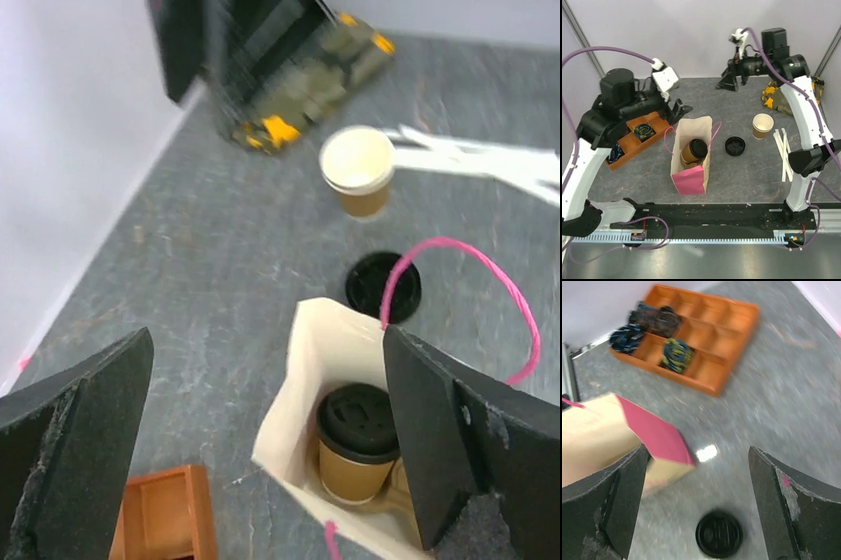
### How distant is the cup @ (358, 444) from the gripper fingertips? No need to be exact.
Around 29 cm

